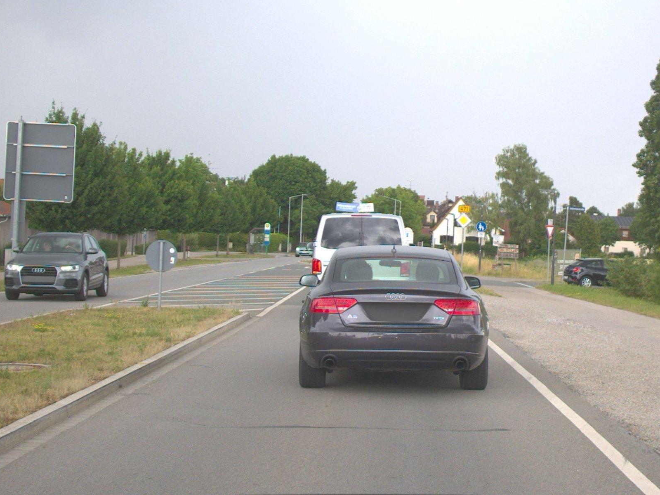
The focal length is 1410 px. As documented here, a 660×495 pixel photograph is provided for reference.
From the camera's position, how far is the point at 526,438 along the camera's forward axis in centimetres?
1057

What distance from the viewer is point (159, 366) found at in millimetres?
15225

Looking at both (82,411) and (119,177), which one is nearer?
(82,411)

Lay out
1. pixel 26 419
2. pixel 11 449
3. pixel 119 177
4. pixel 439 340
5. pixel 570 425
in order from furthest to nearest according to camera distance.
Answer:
pixel 119 177
pixel 439 340
pixel 570 425
pixel 26 419
pixel 11 449

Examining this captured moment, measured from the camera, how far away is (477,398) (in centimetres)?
1307

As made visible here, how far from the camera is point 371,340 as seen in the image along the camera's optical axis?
1253 centimetres

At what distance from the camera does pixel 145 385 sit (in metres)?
14.1

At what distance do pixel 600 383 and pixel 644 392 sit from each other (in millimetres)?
816

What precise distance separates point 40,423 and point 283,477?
2.32 meters

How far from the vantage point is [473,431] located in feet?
36.2

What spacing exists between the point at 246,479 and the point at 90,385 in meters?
4.42

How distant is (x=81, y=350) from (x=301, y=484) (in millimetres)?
8957

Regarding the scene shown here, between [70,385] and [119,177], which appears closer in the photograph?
[70,385]

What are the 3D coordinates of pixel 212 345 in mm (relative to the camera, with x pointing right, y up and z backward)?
(-1600, -1314, -19226)

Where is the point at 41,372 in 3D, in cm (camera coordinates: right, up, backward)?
(-294, -126, -1446)

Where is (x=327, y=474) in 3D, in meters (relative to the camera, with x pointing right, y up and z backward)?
(-0.02, -1.43, -8.98)

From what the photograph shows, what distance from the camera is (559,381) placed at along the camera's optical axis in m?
15.0

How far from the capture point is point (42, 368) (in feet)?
49.0

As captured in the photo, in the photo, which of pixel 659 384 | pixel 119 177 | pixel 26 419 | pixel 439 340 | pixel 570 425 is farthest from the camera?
pixel 119 177

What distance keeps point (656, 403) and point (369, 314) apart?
3.33m

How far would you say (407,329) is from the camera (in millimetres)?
12727

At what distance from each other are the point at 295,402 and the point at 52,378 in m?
2.48

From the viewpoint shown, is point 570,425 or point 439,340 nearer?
point 570,425
